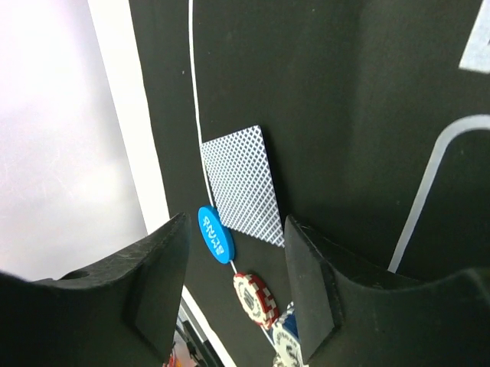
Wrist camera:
Measured along the camera's axes, the move that sends the blue button disc @ <213, 235> to where the red-and-white poker chip @ <259, 299> is comes to 1.3 inches right, 1.4 inches down and 1.7 inches back.
Vertical direction in the photo, the face-down card to the red-and-white poker chip: down.
